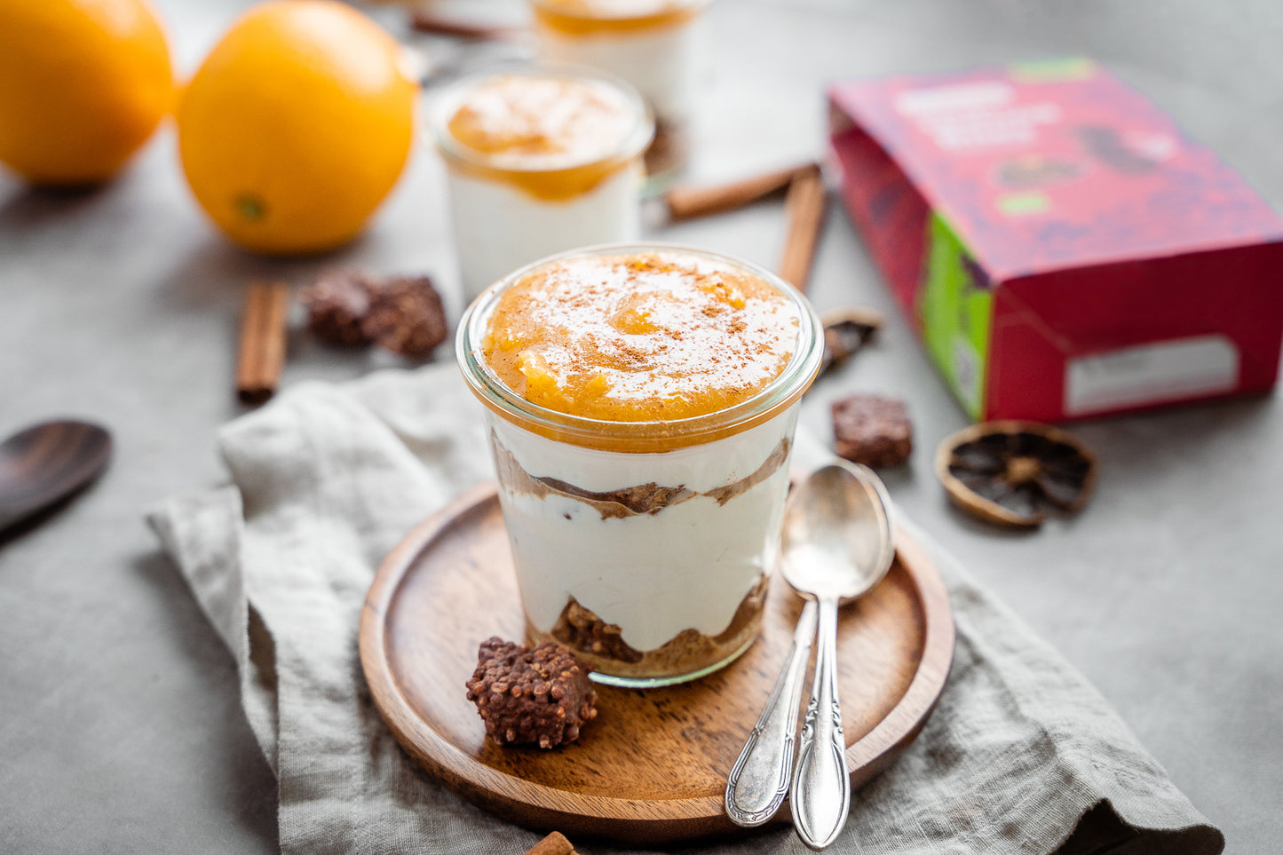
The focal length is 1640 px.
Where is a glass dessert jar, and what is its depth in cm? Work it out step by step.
Location: (642, 448)
Edge pixels: (634, 248), (653, 683)
Apparent size = sqrt((653 - 634)**2 + (683 - 248)**2) = 435 px
Actual size ~ 10.9 cm
Depth = focal length * actual size / apparent size = 1640 * 10.9 / 435 = 41.1 cm
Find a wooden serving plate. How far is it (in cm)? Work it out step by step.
Location: (633, 731)
Edge pixels: (366, 674), (930, 705)
Apparent size = sqrt((930 - 366)**2 + (705 - 674)**2) = 565 px
Actual size ~ 14.7 cm
Depth = focal length * actual size / apparent size = 1640 * 14.7 / 565 = 42.7 cm
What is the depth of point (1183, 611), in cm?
47.1
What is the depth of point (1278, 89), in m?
0.729
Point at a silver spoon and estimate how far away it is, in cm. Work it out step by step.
Location: (830, 574)
Edge pixels: (815, 848), (842, 463)
Apparent size = sqrt((842 - 815)**2 + (848 - 463)**2) = 386 px
Actual size ~ 10.8 cm
Depth = focal length * actual size / apparent size = 1640 * 10.8 / 386 = 45.9 cm
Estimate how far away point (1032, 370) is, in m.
0.532
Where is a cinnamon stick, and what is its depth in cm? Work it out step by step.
Location: (729, 194)
Edge pixels: (669, 209), (813, 167)
Apparent size = sqrt((813 - 669)**2 + (209 - 167)**2) = 150 px
Actual size ~ 6.2 cm
Depth = focal length * actual size / apparent size = 1640 * 6.2 / 150 = 67.8 cm
